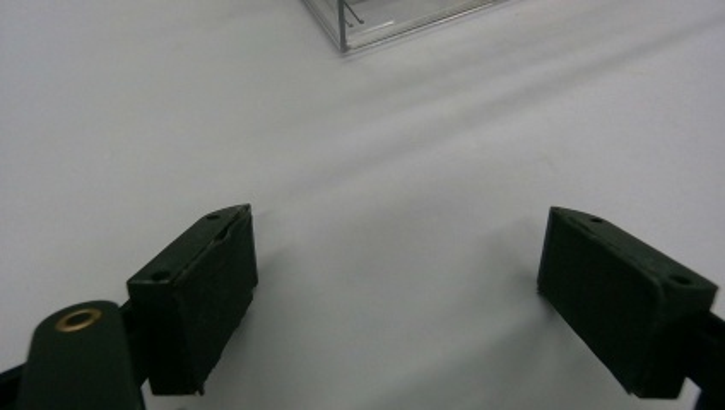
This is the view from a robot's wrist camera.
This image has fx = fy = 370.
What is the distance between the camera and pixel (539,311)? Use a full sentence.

The camera is separated from pixel (539,311) by 10.0 centimetres.

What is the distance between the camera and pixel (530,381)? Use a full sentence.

The camera is separated from pixel (530,381) by 9.2 centimetres.

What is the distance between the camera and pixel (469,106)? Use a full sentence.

The camera is separated from pixel (469,106) by 13.5 centimetres.

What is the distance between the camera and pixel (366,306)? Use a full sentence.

The camera is separated from pixel (366,306) by 10.1 centimetres.

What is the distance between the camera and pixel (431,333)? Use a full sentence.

The camera is separated from pixel (431,333) by 9.7 centimetres.

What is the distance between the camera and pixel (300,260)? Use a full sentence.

The camera is separated from pixel (300,260) by 10.7 centimetres.

